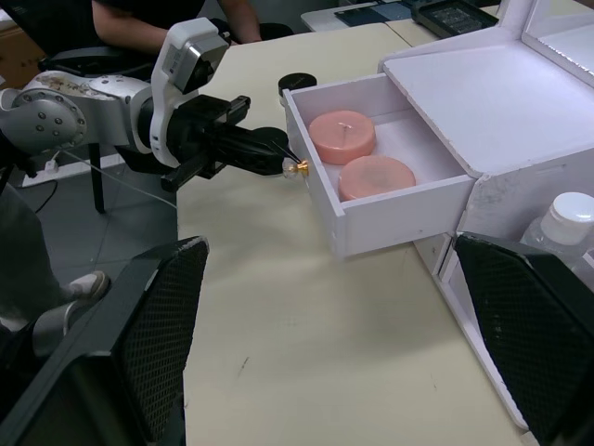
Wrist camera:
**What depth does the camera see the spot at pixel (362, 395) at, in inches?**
9.4

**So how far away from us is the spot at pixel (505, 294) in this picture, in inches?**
3.1

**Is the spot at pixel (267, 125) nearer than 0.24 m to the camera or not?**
nope

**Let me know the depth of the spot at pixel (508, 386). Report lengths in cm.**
7.8

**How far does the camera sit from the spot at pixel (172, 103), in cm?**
27.0

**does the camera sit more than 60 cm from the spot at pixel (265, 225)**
nope

